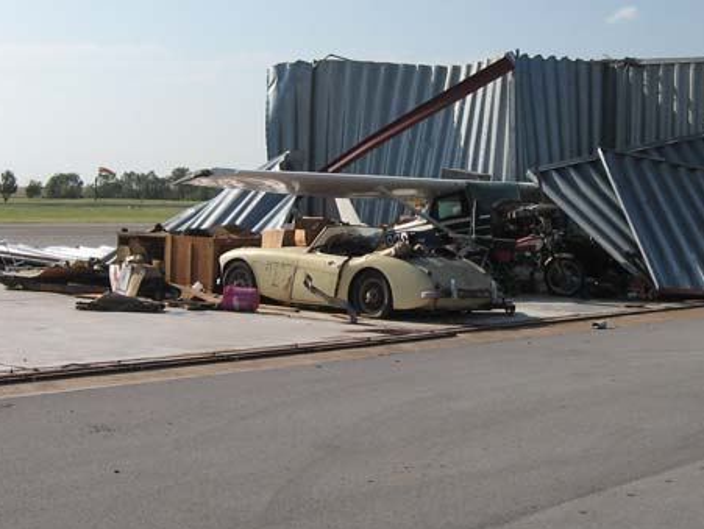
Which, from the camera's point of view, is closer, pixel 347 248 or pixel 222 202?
pixel 347 248

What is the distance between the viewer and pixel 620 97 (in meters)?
28.6

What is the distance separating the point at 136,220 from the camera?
68.5m

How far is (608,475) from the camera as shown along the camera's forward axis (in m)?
6.68

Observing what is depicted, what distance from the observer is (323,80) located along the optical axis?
104ft

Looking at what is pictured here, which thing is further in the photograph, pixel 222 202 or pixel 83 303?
pixel 222 202

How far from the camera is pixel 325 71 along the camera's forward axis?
31532 millimetres

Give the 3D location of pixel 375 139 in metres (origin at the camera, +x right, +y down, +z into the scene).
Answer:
(0.63, -3.34, 29.36)

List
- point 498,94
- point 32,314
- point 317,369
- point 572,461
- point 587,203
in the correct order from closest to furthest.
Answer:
point 572,461, point 317,369, point 32,314, point 587,203, point 498,94

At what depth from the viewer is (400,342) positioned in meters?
13.7

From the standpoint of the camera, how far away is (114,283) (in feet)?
59.1

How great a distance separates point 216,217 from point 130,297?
35.5 ft

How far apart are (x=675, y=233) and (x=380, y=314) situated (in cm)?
771

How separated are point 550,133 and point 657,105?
3211 mm

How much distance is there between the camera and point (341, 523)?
5.66 metres

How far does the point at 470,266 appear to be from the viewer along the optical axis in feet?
54.2

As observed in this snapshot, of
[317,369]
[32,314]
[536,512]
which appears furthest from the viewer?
[32,314]

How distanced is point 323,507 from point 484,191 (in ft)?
54.7

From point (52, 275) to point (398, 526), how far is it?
580 inches

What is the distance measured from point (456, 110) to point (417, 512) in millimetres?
23027

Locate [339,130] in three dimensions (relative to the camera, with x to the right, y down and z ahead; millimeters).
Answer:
(-356, -3840, 31435)

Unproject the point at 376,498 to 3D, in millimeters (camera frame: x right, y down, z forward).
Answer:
(140, 1279, 6143)
